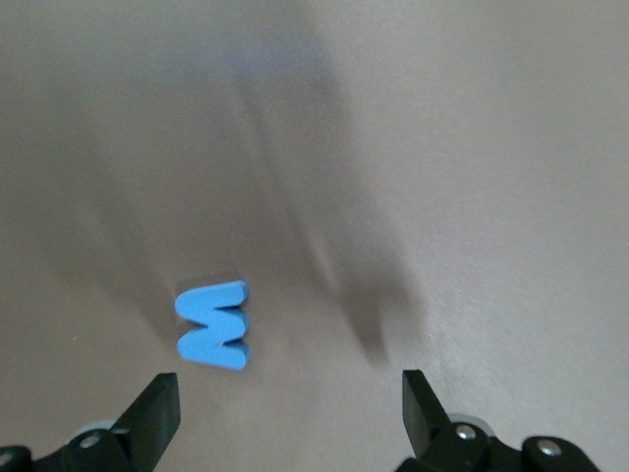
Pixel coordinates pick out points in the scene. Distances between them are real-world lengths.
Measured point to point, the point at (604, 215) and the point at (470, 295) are 6.9 cm apart.
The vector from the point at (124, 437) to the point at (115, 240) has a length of 9.7 cm.
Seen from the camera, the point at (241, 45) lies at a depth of 17.1 cm.
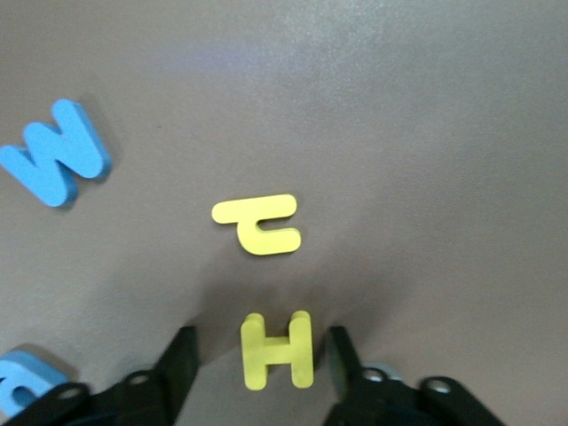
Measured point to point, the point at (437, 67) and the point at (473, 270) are 8.6 cm apart.
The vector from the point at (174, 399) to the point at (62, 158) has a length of 10.3 cm.
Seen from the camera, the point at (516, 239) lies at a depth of 14.5 cm.
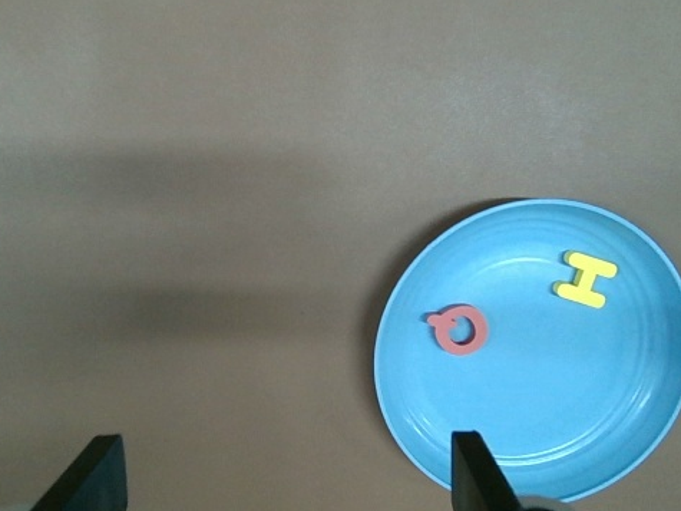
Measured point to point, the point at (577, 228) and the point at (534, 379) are 10.1 cm apart.
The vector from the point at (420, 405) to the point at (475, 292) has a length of 8.1 cm.
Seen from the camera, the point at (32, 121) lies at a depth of 32.8 cm.
